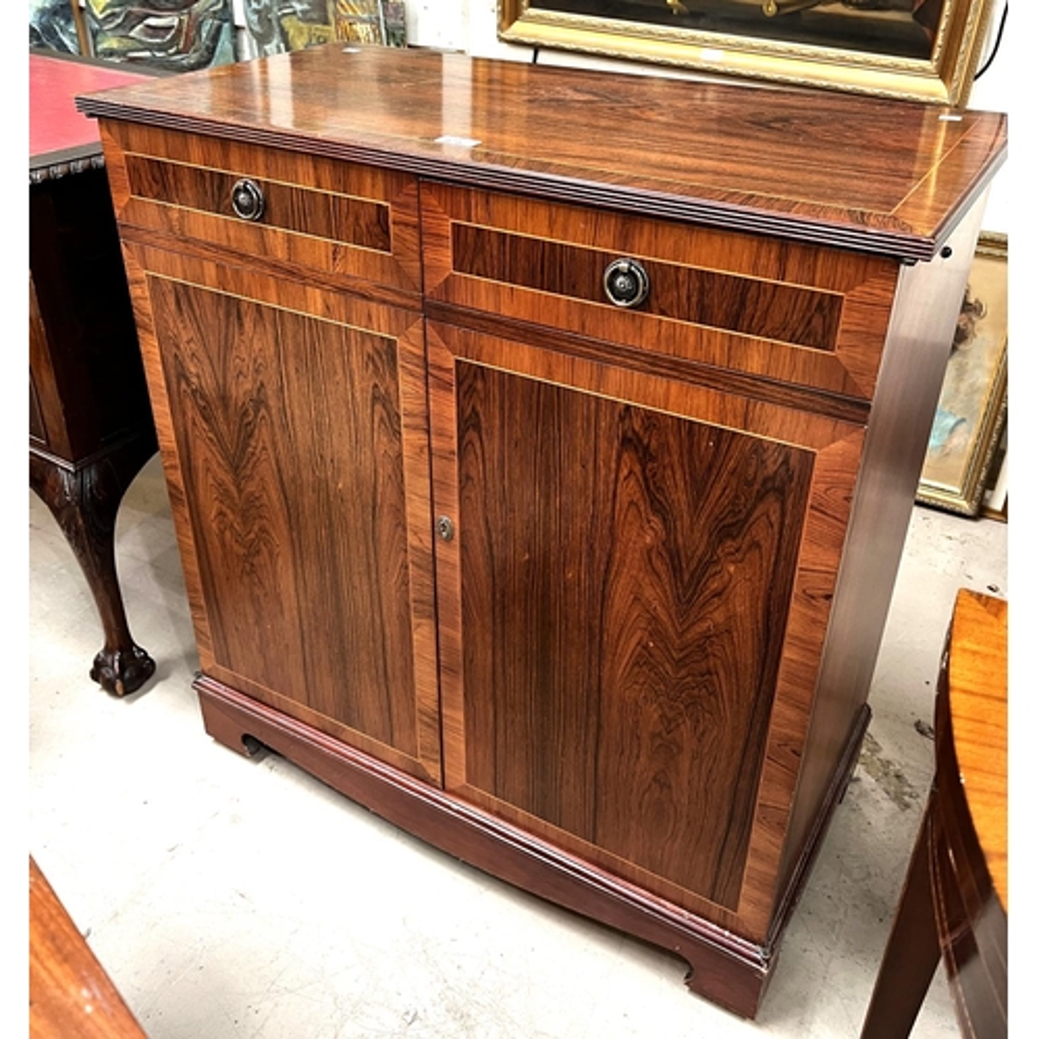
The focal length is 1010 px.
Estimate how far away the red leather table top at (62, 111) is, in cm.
165.9
